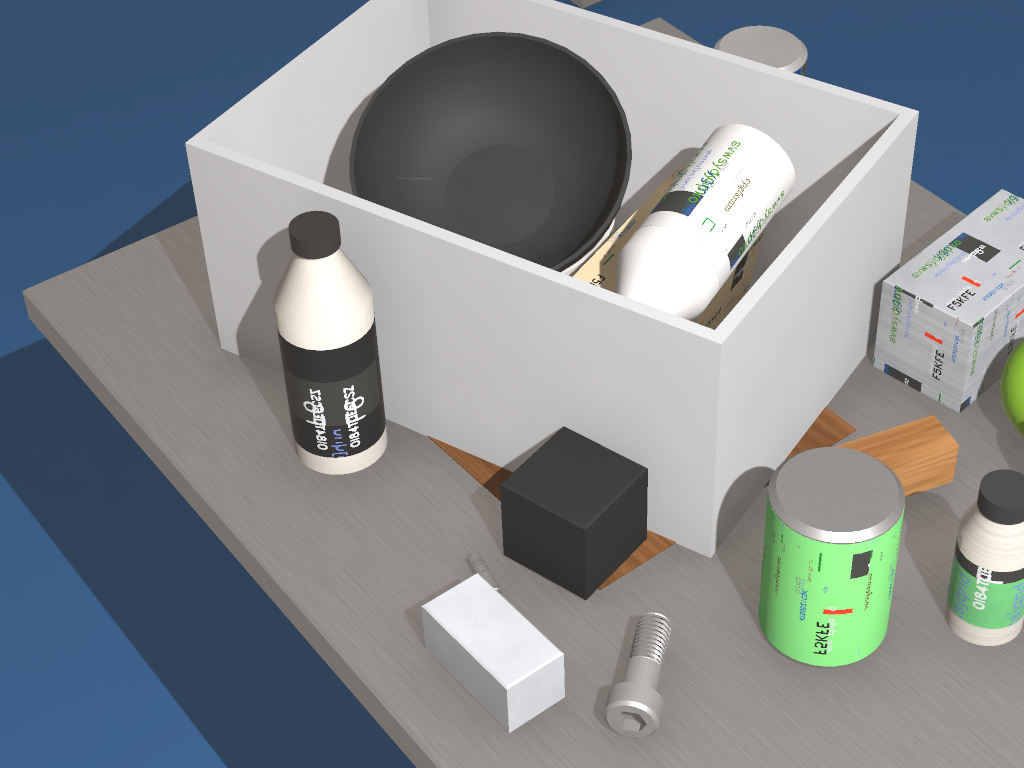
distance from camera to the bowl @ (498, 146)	51.7 inches
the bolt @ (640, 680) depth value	42.3 inches
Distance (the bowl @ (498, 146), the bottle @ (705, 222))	7.5 inches
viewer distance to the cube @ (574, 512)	44.0 inches
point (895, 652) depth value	43.9 inches
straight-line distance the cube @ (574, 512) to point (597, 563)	1.6 inches
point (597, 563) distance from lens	44.9 inches
